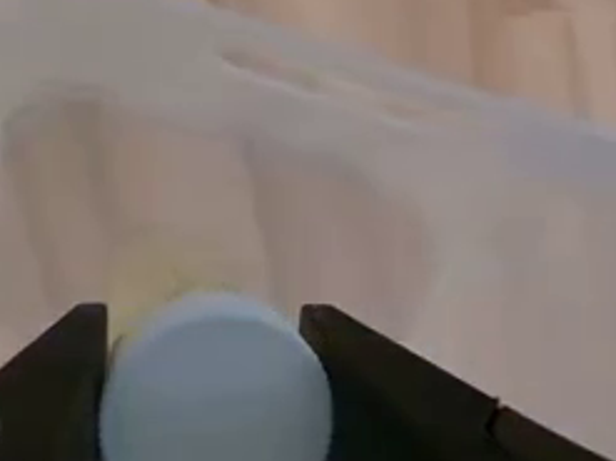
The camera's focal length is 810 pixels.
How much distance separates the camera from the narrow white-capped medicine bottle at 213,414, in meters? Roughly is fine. 0.09 m.
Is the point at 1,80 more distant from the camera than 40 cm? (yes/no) No.
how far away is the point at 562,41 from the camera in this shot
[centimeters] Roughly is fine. 24 cm.
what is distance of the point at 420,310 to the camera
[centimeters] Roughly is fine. 23 cm.
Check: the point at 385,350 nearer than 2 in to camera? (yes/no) No.
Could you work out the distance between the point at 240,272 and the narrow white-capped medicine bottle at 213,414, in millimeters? 124 mm.
